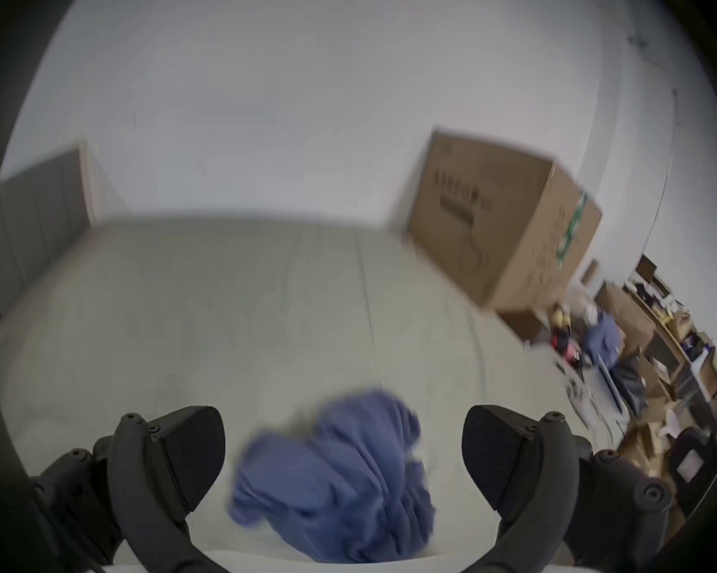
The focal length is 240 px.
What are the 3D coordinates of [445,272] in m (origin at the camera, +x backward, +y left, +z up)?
(-0.876, -0.327, 0.053)

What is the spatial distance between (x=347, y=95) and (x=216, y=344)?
927 millimetres

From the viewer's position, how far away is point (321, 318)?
1.670 ft

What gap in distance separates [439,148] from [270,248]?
31.41 inches

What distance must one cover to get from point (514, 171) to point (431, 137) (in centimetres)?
49.9

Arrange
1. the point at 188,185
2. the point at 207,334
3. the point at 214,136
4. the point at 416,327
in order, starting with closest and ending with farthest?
1. the point at 207,334
2. the point at 416,327
3. the point at 214,136
4. the point at 188,185

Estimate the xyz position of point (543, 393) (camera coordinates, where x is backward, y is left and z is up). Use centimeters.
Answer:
(-46.7, -48.3, -27.0)

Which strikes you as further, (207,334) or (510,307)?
(510,307)

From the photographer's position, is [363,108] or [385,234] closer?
[363,108]

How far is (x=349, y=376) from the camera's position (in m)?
0.40

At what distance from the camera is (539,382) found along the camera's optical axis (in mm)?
497

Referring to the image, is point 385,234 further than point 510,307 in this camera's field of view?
Yes

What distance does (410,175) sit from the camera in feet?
3.30

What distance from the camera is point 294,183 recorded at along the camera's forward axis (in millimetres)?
886

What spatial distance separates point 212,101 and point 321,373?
0.96 m

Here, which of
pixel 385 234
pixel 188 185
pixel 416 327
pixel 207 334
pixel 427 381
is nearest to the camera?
pixel 207 334

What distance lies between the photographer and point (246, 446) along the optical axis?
257mm

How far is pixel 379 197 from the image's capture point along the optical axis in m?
1.03

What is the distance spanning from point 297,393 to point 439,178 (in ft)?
3.05

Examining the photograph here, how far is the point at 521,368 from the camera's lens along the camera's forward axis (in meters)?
0.53

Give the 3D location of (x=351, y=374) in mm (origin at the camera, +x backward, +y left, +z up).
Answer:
(-411, 11, -156)

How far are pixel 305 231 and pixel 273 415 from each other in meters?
0.68

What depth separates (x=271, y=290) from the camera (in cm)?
54.2
